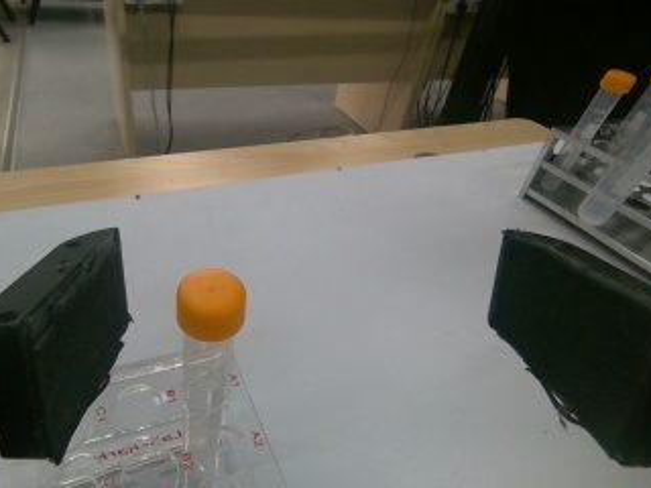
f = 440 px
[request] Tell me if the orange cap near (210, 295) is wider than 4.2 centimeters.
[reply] no
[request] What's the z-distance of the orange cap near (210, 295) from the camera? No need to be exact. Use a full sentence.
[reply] Seen from the camera, the orange cap near (210, 295) lies at a depth of 0.13 meters.
